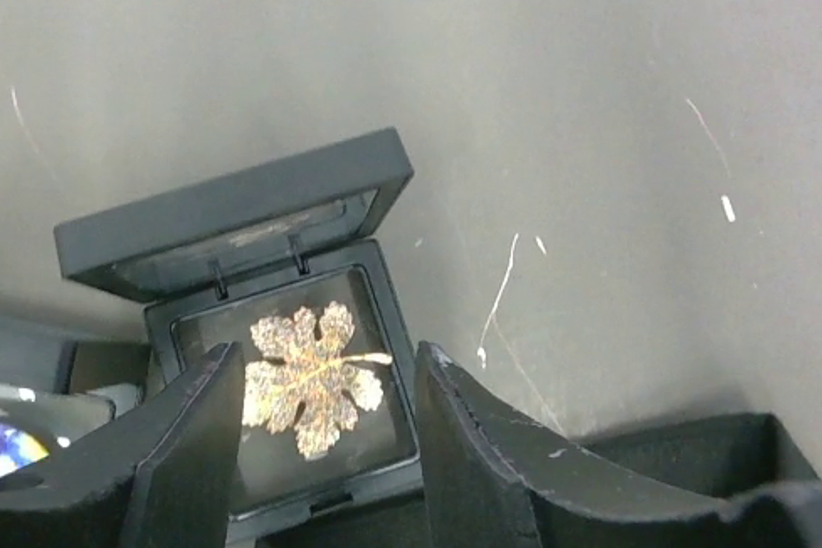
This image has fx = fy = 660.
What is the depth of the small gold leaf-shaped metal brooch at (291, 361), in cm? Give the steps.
Real span ~ 4.0 cm
Edge pixels: (257, 323), (352, 429)
Span in the image = sqrt((352 - 257)**2 + (429 - 323)**2) = 142 px
Distance = focal length * real span / span in the image = 660 * 4.0 / 142 = 18.6 cm
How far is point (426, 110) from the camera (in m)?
0.203
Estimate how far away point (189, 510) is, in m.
0.097
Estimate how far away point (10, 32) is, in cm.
20.1
